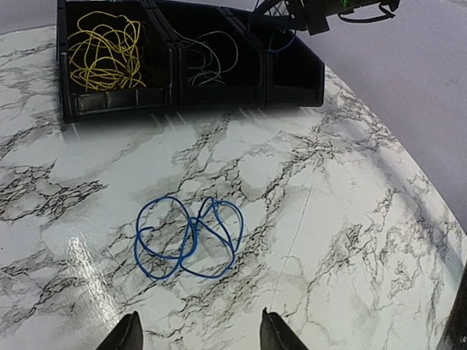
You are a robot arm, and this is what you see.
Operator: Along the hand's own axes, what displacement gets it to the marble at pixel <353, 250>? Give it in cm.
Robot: In the gripper's frame, the offset from the fingertips to the marble at pixel <353, 250> is 18.0cm to the right, 11.8cm down and 17.7cm forward.
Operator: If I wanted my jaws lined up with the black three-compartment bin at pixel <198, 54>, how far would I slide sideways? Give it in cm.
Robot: Seen from the wrist camera, the black three-compartment bin at pixel <198, 54> is offset from the fingertips by 0.3cm to the left.
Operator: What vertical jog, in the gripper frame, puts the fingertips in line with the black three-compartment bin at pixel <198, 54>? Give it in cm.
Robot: According to the wrist camera, the black three-compartment bin at pixel <198, 54> sits relative to the claw's center line at 8.2cm up.
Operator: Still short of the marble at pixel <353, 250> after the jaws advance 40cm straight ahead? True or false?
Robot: False
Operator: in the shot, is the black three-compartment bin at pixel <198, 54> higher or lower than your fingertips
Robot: The black three-compartment bin at pixel <198, 54> is higher in the shot.
